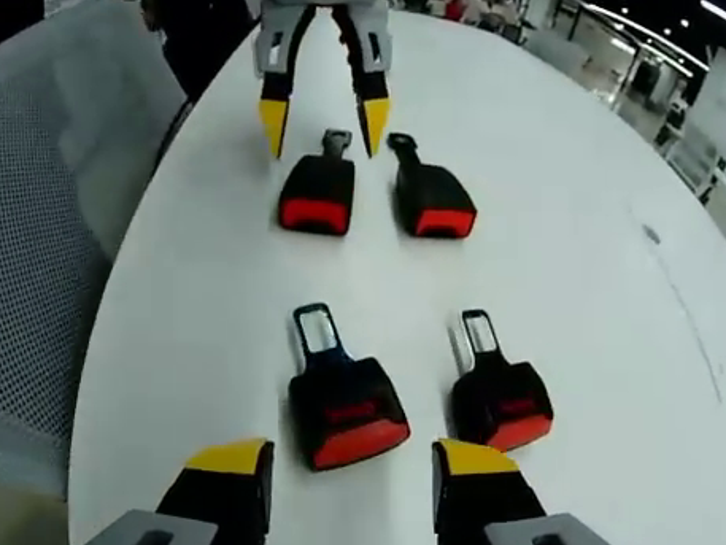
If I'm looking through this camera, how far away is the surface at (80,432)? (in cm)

12.6 centimetres.

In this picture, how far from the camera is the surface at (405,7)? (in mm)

3991 millimetres.

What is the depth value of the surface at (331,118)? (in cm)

36.2 centimetres.

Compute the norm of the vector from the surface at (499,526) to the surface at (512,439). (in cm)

10.8 centimetres.

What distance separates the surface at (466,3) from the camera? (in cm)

377.3 centimetres.

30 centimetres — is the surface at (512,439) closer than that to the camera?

Yes.

